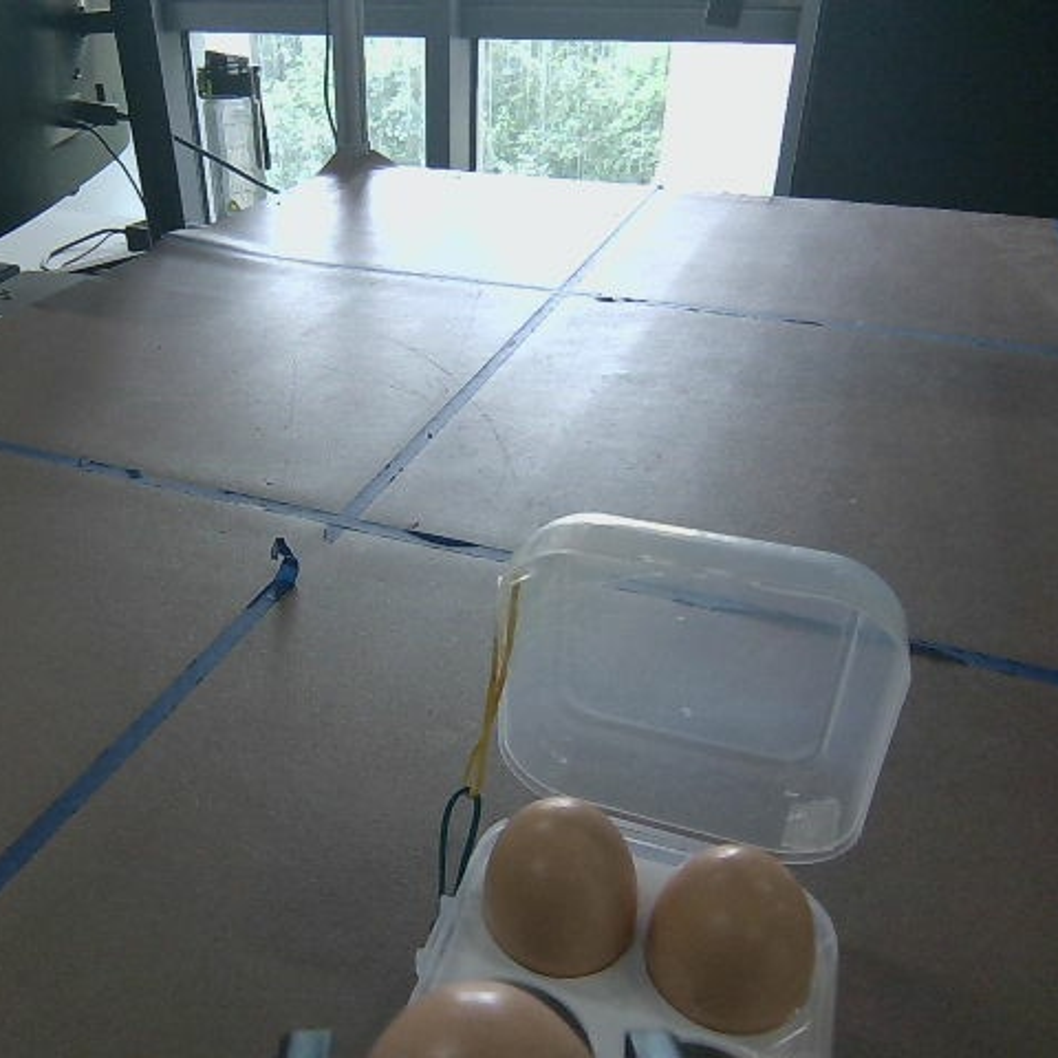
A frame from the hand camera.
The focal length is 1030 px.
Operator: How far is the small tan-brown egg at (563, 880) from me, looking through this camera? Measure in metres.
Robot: Maybe 0.273 metres.
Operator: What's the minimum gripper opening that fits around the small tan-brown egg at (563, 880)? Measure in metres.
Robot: Around 0.041 metres across.
